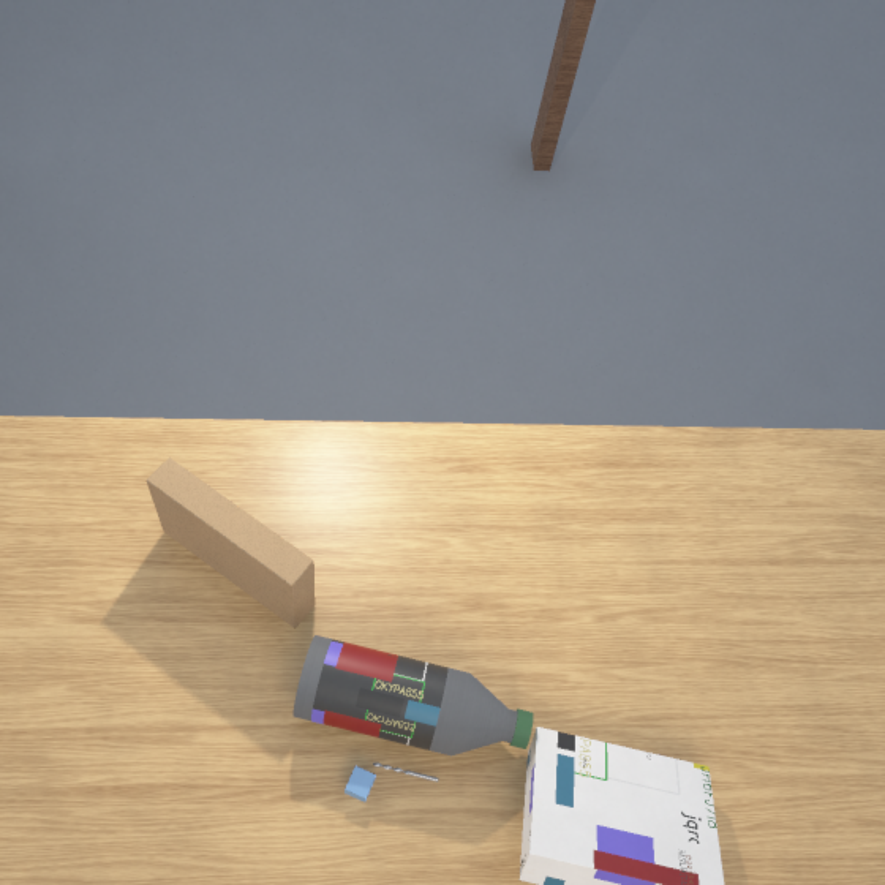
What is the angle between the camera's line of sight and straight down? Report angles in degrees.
31

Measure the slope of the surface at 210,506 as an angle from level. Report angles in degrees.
0

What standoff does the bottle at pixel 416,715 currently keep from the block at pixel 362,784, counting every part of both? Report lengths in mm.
25

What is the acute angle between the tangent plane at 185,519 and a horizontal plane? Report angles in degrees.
89

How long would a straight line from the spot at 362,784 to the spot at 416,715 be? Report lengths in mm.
75

